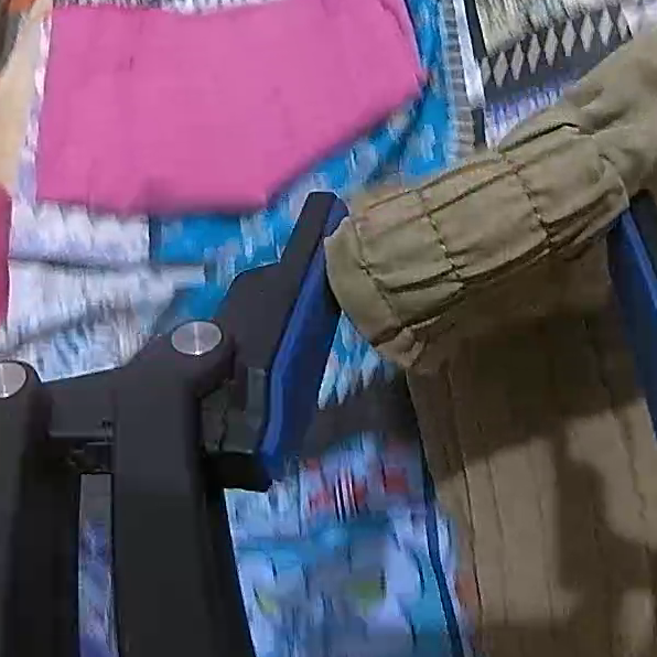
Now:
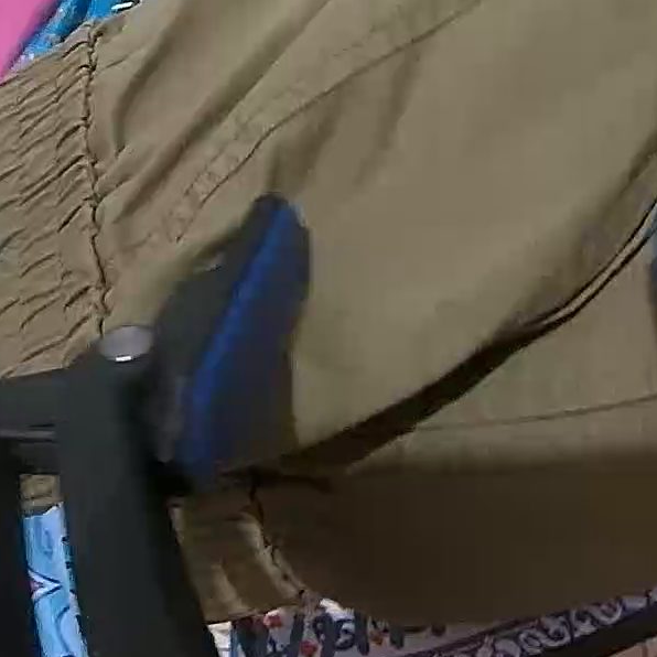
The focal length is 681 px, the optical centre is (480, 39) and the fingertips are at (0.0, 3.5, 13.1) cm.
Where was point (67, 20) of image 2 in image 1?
[376, 164]
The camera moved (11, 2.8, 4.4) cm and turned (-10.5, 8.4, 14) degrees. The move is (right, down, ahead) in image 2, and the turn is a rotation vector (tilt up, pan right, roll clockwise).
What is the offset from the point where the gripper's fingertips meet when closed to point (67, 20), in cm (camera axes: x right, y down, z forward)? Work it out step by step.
Match in image 1: (376, 164)
Lens distortion: too large to triangulate
Depth by eye ~ 28.8 cm
Right of the camera ~ -20.2 cm
Down from the camera ~ -0.9 cm
From the fingertips = (right, down, depth) - fingertips = (-20.2, -0.9, 28.8) - (0.0, 3.5, 13.1) = (-20.2, -4.4, 15.7) cm
Between the fingers? no
